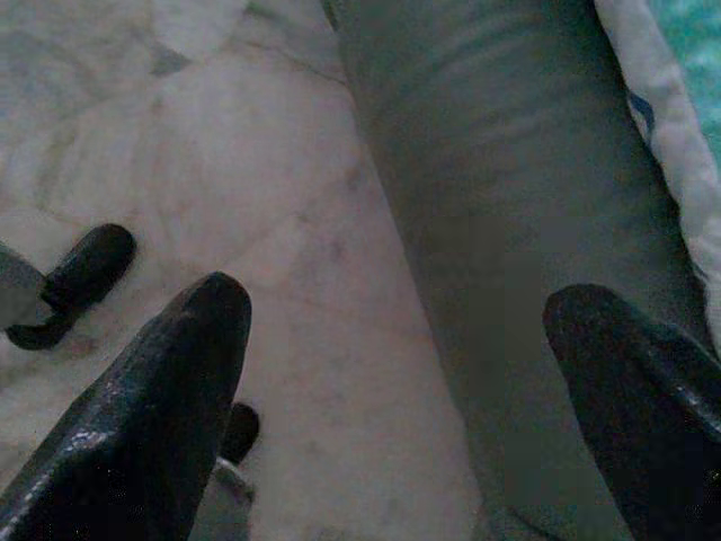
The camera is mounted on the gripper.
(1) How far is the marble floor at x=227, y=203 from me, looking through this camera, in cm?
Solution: 68.2 centimetres
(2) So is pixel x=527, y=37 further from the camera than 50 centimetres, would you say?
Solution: no
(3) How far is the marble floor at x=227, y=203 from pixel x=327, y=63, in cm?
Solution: 28.0 centimetres
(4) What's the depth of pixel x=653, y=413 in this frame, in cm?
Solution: 6.7 centimetres
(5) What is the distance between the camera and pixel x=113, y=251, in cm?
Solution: 62.2 centimetres
